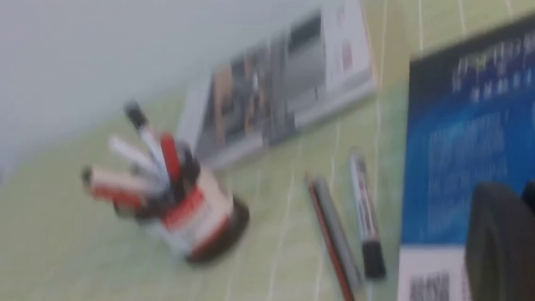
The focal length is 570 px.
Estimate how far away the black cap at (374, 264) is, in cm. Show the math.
Actual size ≈ 2.8 cm
Endpoints: (371, 241), (376, 278)
Apparent size = √((376 - 371)² + (278 - 241)²) = 37 px
Distance = focal length · actual size / apparent size = 570 · 2.8 / 37 = 43.1 cm
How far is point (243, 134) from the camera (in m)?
0.638
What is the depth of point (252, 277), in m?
0.484
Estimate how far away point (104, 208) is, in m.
0.738
